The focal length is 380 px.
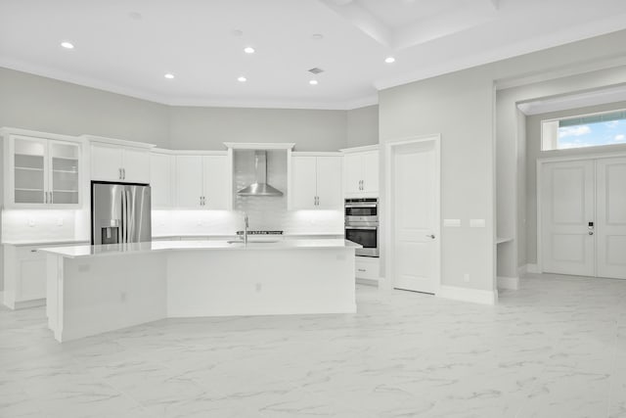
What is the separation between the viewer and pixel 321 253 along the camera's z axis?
184 inches

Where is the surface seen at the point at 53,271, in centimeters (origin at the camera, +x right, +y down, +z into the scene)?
(-265, 64, 390)

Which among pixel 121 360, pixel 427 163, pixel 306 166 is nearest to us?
pixel 121 360

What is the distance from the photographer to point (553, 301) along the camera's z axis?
17.3 feet

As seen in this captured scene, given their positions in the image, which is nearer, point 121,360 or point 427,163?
point 121,360

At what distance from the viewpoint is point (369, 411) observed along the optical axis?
2.37 m

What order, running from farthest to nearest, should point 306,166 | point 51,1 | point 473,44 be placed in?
point 306,166
point 473,44
point 51,1

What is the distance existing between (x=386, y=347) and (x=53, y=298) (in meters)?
3.39

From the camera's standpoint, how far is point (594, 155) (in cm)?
708

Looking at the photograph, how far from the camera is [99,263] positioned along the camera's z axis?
13.0 feet

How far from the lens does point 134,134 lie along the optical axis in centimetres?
667

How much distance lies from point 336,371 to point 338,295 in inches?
67.8

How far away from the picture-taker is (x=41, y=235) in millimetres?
5504

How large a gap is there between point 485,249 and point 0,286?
6.54 m

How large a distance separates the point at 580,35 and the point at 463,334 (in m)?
3.63

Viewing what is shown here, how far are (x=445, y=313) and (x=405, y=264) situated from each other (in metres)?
1.40

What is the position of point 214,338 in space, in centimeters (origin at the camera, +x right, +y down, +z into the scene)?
(-97, 127, 378)

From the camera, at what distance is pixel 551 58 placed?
4629 millimetres

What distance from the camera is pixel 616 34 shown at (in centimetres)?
421

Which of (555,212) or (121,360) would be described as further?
(555,212)

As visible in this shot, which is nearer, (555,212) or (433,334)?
(433,334)

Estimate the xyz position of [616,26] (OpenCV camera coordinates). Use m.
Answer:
(3.31, -1.98, 4.16)

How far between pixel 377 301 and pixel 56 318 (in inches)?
149
